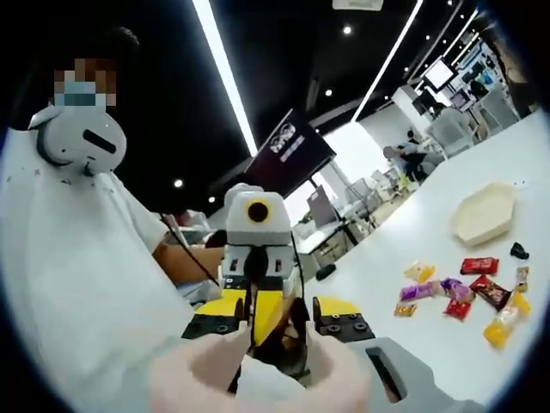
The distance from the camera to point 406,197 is 321 cm.
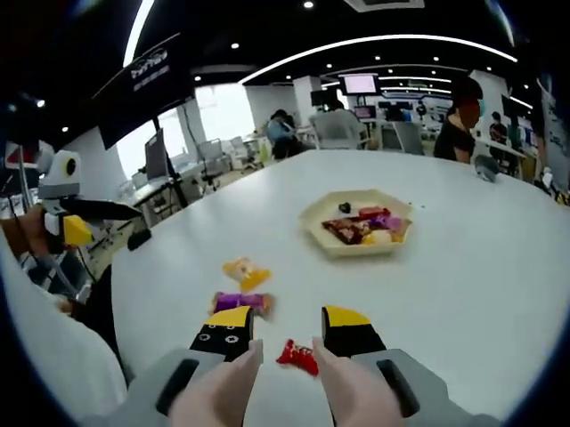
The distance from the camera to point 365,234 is 29 cm.
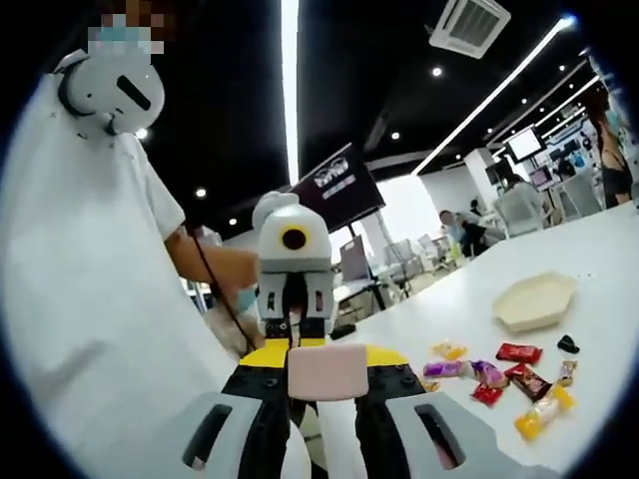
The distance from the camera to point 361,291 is 97 cm.
